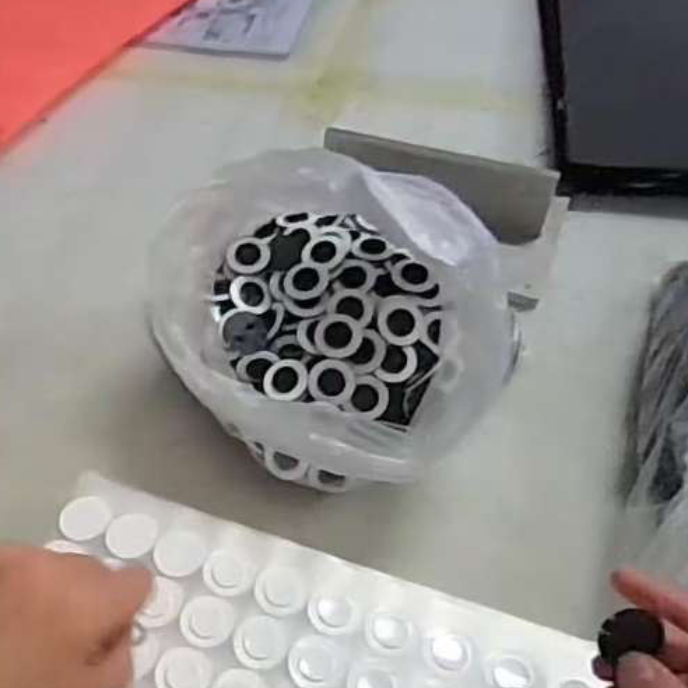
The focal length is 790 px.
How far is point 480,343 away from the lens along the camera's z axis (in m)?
0.399

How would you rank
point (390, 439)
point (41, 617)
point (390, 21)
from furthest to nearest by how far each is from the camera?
point (390, 21) → point (390, 439) → point (41, 617)

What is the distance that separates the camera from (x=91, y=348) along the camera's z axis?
54.1 centimetres

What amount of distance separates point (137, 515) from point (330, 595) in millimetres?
113

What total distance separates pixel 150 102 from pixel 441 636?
517 mm

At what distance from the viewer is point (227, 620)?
38.5 centimetres

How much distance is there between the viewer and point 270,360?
1.554ft

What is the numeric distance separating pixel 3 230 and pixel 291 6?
1.449ft

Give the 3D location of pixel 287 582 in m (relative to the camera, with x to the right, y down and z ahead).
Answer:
(-0.030, 0.123, 0.401)

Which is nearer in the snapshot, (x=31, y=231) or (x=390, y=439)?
(x=390, y=439)

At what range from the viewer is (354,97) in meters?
0.767

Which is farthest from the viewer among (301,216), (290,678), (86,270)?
(86,270)

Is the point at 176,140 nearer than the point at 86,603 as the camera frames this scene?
No

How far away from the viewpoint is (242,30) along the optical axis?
85.1 cm

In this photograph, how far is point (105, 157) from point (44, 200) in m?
0.065

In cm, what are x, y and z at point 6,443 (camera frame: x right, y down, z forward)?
(-22.3, 6.6, 49.0)

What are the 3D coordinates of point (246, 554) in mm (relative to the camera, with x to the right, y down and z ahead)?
(-52, 112, 410)

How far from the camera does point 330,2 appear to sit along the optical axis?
893 millimetres

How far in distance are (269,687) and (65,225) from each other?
40.4cm

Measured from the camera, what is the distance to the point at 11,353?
537 millimetres

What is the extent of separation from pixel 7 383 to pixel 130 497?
158 mm

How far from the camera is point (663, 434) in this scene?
470 millimetres
